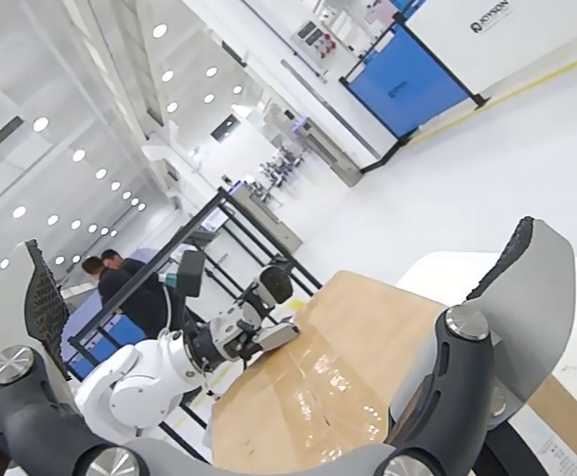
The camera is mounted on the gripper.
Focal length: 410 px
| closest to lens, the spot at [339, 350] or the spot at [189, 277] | The spot at [339, 350] |
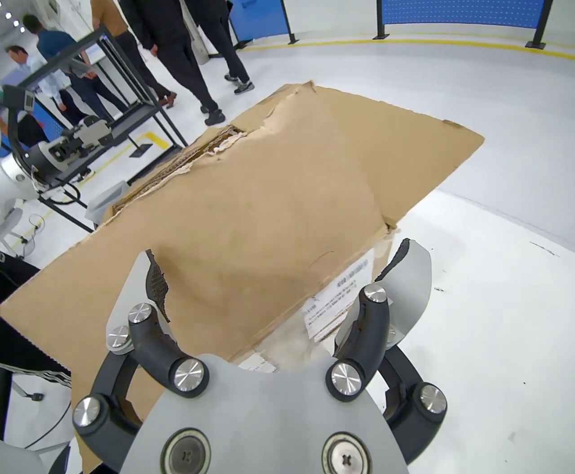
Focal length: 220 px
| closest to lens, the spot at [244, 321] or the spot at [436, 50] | The spot at [244, 321] |
